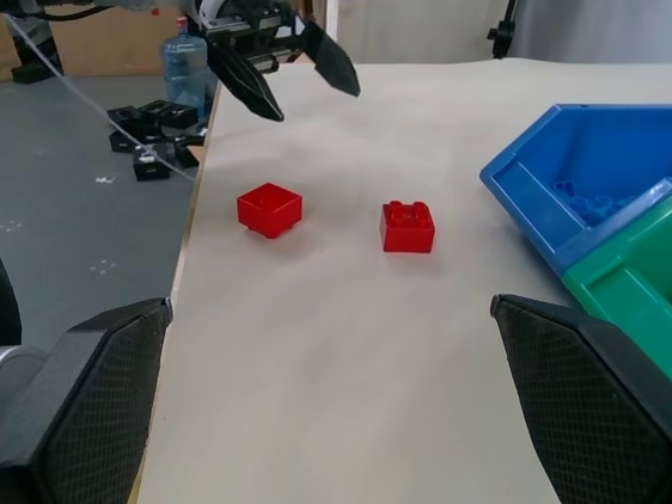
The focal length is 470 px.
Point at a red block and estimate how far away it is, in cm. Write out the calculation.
Location: (269, 209)
Edges: (240, 196), (297, 222)
Apparent span = sqrt((297 - 240)^2 + (222 - 196)^2) = 63 px
Physical span: about 4.2 cm
Distance = focal length * physical span / apparent span = 470 * 4.2 / 63 = 31.3 cm
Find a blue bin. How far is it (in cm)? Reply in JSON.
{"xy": [588, 167], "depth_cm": 33.1}
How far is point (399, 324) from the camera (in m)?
0.26
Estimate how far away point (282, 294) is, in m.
0.28
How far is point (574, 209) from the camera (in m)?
0.28
